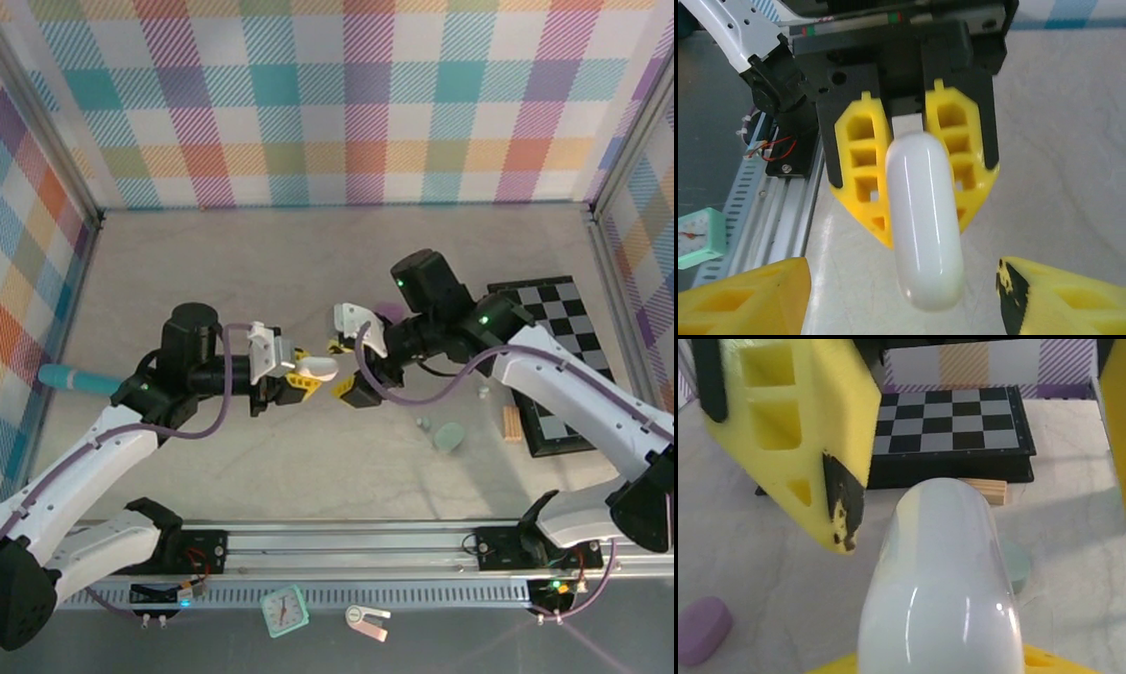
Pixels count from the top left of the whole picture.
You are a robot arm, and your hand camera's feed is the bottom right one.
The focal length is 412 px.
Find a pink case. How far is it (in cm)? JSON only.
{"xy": [697, 630], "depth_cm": 35.1}
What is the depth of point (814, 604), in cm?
39.4
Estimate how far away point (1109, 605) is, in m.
0.372
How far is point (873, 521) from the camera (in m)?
0.476
